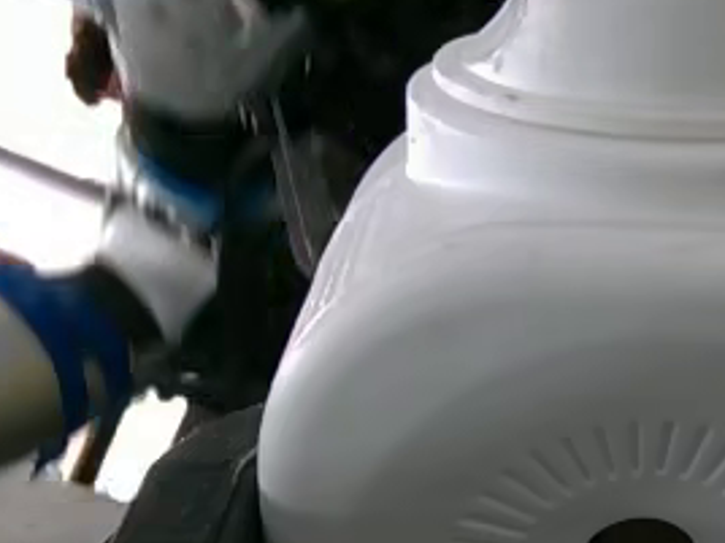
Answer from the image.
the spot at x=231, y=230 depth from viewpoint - 348 mm
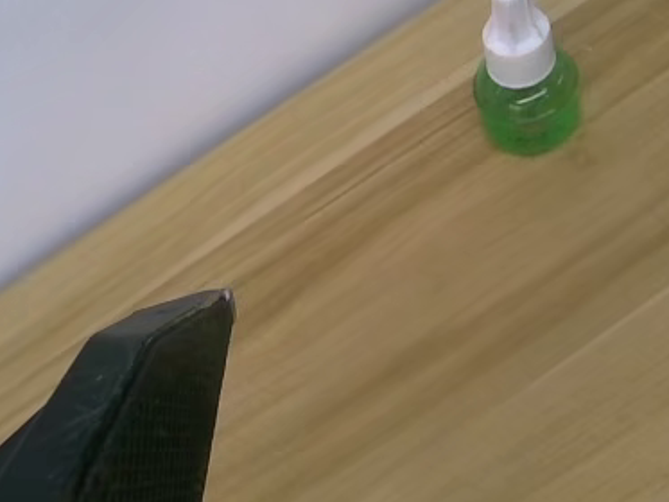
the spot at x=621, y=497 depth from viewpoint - 222 mm
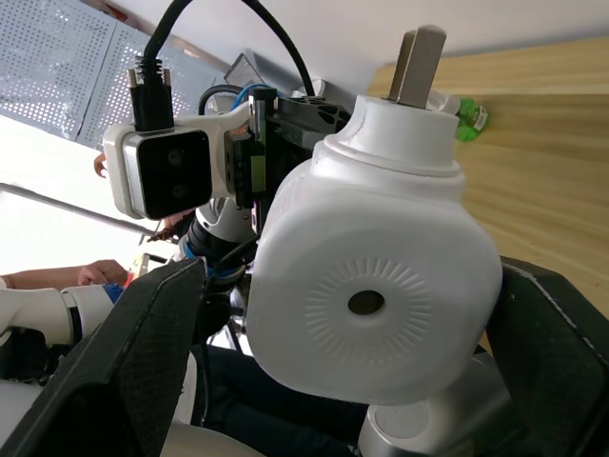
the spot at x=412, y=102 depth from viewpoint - 86 mm
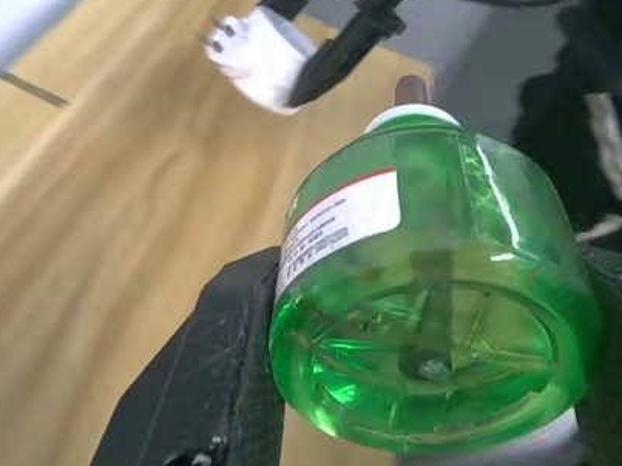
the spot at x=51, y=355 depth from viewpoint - 293 mm
